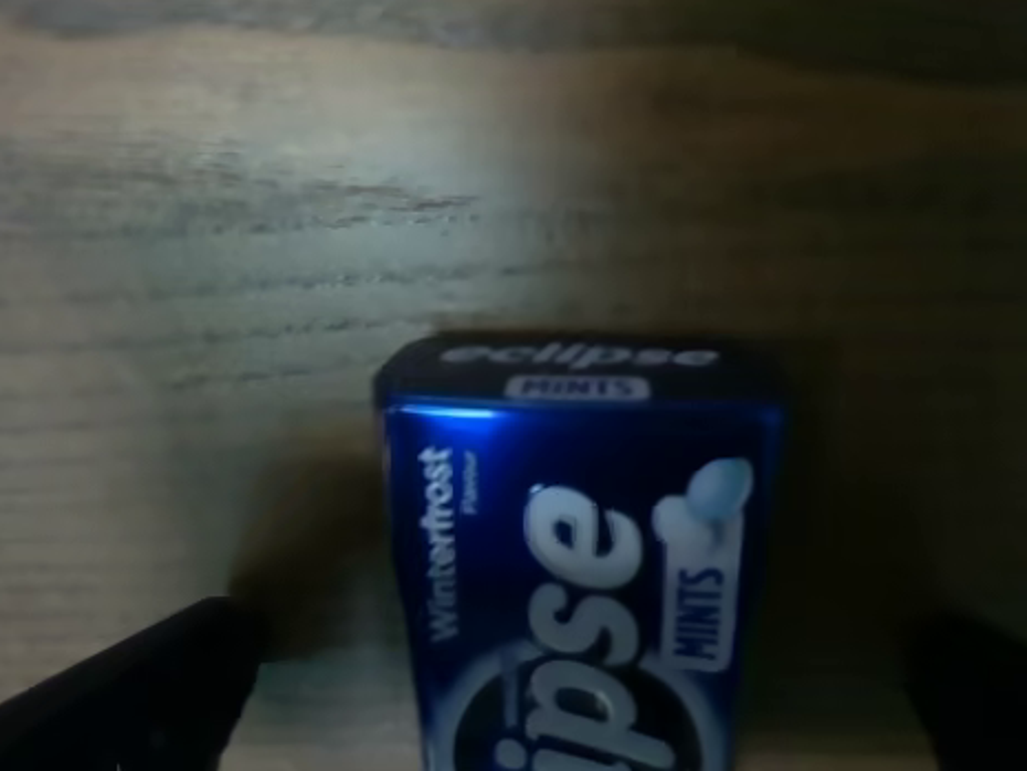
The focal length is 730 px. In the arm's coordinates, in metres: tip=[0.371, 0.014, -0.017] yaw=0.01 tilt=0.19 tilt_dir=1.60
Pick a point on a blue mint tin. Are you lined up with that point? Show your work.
Blue mint tin: pixel (584, 537)
Going straight down, the gripper lands at: (592, 602)
Gap right in the image ≈ -0.002 m
Gap up in the image ≈ 0.026 m
Image right, in the arm's axes = (cos(yaw), sin(yaw)) = (cos(0.01), sin(0.01)) = (1.000, 0.010)
Image up, in the arm's axes = (-sin(yaw), cos(yaw)) = (-0.010, 1.000)
Move = gap right × image right + gap up × image up = -0.002 × (1.000, 0.010) + 0.026 × (-0.010, 1.000) = (-0.002, 0.026) m
New position = tip + move = (0.371, 0.014) + (-0.002, 0.026) = (0.369, 0.040) m
Length of the move = √((-0.002)² + 0.026²) = 0.026 m
Lined up (within 0.02 m)? 0.026 ≥ 0.02, so no
